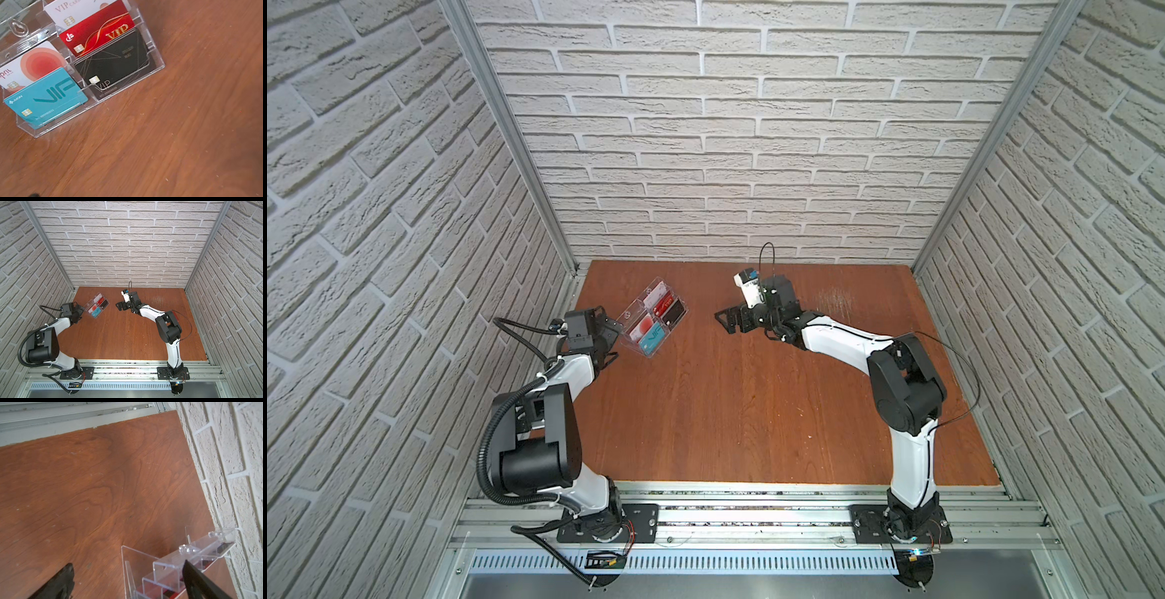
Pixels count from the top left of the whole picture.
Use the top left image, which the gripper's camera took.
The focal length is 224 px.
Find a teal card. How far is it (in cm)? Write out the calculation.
Position in the image: (47, 97)
Endpoints: (18, 115), (76, 83)
Apparent span = sqrt((76 - 18)^2 + (115 - 83)^2) = 66 px
Physical span: about 8.7 cm
Depth = focal length * physical span / apparent span = 224 * 8.7 / 66 = 29.5 cm
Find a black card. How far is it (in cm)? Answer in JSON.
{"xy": [118, 62], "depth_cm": 27.6}
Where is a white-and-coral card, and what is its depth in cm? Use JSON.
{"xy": [31, 62], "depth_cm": 26.2}
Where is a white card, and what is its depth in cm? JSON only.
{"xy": [86, 0], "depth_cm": 26.7}
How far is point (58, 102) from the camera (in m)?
0.28
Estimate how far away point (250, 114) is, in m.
0.23
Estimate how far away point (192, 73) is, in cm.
27.2
